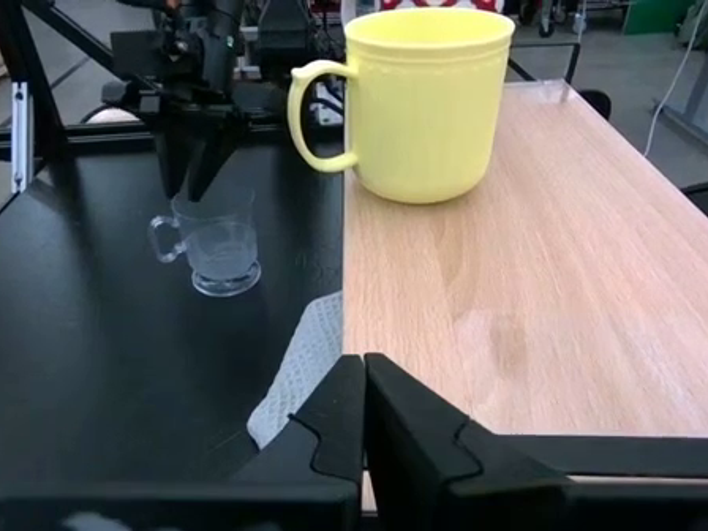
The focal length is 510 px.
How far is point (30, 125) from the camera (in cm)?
67.9
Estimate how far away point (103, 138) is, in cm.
73.8
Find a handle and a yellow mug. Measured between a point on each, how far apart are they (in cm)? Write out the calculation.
Handle: pixel (305, 73), depth ≈ 25.9 cm
Yellow mug: pixel (425, 65), depth ≈ 23.8 cm
Offset in the image plane ≈ 5.7 cm
Depth offset = 25.9 − 23.8 = 2.1 cm
Straight-line distance = √(offset in the image plane² + depth offset²) = √(5.7² + 2.1²) = 6.1 cm
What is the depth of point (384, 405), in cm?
8.2
